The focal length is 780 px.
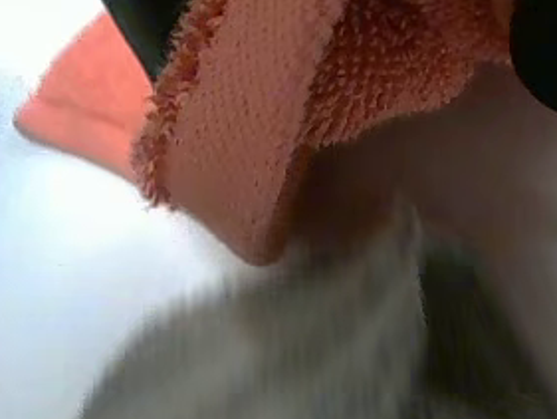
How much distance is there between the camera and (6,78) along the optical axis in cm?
35.4

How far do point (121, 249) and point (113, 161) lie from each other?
0.038 metres

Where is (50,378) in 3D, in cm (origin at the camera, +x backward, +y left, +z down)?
(-22.7, 5.9, 4.4)

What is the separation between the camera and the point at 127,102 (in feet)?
0.905

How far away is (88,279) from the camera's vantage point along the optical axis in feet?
0.792

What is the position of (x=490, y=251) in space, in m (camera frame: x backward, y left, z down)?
(-0.164, -0.045, 0.009)

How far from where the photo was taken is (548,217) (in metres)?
0.161

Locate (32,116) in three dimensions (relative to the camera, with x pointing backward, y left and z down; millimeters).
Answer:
(-311, 92, -36)

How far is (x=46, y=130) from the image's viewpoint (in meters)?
0.300

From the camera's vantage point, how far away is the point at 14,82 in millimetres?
346

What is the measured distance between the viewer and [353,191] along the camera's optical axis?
0.635 feet

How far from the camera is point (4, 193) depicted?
292 mm

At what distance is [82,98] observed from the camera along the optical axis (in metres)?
0.294
